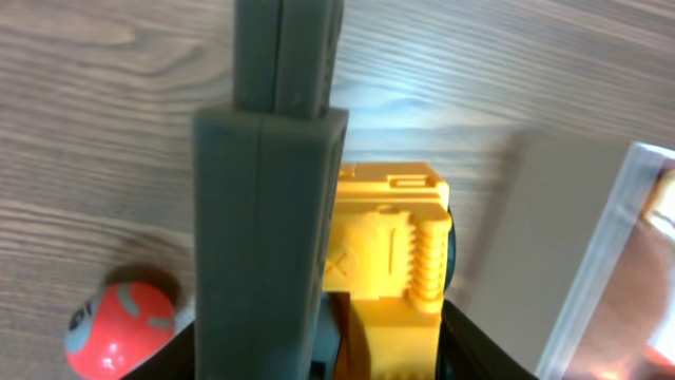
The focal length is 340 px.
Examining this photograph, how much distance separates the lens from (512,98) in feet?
0.795

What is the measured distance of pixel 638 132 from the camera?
259 mm

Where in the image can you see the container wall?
(554, 265)

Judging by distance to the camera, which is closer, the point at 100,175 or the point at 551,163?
the point at 100,175

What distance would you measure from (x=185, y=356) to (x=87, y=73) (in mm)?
222

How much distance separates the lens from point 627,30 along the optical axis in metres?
0.240

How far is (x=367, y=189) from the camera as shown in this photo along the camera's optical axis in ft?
0.259

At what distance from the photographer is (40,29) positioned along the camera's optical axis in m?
0.203

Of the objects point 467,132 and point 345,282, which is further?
point 467,132

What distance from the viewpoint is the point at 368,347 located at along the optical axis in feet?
0.215

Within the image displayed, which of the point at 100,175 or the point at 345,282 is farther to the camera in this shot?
the point at 100,175

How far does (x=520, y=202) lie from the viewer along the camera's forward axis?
254 millimetres

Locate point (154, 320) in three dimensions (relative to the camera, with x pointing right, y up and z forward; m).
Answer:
(-0.113, -0.079, 0.207)

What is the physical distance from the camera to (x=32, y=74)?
0.679 feet

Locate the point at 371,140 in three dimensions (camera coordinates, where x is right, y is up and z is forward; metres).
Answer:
(0.022, 0.035, 0.238)

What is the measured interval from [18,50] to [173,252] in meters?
0.153

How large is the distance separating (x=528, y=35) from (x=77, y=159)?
314 millimetres

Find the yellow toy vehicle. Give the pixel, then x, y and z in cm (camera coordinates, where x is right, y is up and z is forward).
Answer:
[392, 253], at (1.1, -1.3, 6.9)

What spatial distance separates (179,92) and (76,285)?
154mm
